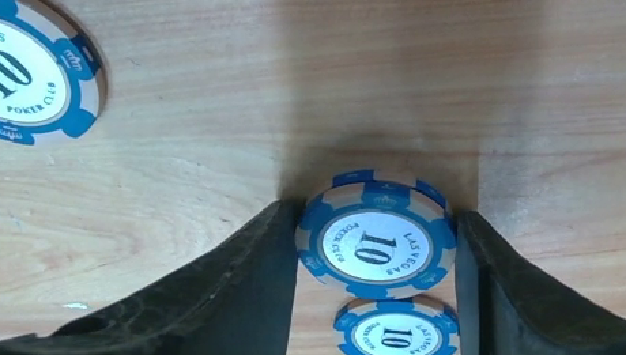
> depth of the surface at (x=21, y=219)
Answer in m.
0.170 meters
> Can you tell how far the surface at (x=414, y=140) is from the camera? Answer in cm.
13.1 centimeters
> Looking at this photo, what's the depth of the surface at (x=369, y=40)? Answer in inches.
4.5 inches
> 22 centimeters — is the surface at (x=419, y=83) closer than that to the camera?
Yes
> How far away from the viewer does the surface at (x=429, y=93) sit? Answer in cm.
12.1 centimeters
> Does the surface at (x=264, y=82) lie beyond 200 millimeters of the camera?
No
